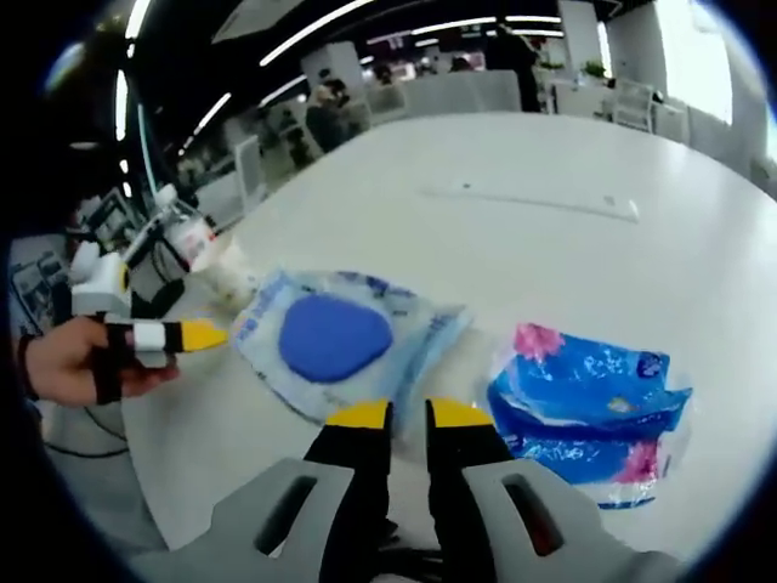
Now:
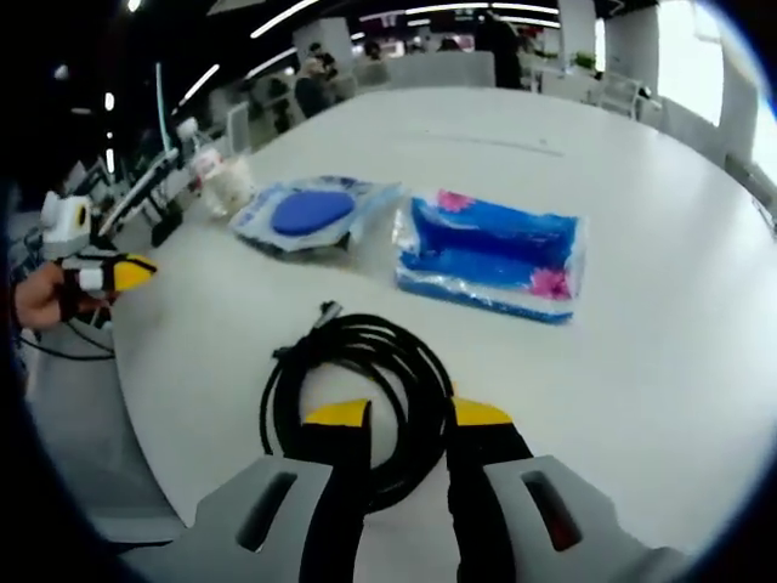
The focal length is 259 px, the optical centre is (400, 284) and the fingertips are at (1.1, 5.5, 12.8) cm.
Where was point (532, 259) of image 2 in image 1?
[629, 438]
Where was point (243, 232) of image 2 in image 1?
[245, 354]
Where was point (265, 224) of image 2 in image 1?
[272, 347]
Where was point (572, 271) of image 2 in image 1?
[667, 443]
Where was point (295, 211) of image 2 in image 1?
[311, 336]
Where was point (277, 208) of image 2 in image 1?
[286, 319]
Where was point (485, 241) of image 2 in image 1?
[584, 429]
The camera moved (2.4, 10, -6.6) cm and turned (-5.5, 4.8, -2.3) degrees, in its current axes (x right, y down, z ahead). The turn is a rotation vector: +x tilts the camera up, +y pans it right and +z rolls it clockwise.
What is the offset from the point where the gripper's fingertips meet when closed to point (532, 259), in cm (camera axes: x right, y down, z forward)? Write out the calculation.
In image 1: (629, 438)
Lens distortion: too large to triangulate
Estimated depth: about 16.5 cm
Right of the camera: about 9.3 cm
Down from the camera: about -1.8 cm
From the fingertips = (right, down, depth) - fingertips = (9.3, -1.8, 16.5) - (1.1, 5.5, 12.8) = (8.2, -7.3, 3.7) cm
Would the fingertips close on that exact spot? no
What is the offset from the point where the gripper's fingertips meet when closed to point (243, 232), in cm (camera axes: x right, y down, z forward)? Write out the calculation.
In image 1: (245, 354)
Lens distortion: too large to triangulate
Estimated depth: about 26.4 cm
Right of the camera: about -18.8 cm
Down from the camera: about -6.3 cm
From the fingertips = (right, down, depth) - fingertips = (-18.8, -6.3, 26.4) - (1.1, 5.5, 12.8) = (-19.9, -11.8, 13.6) cm
Would the fingertips close on that exact spot? no
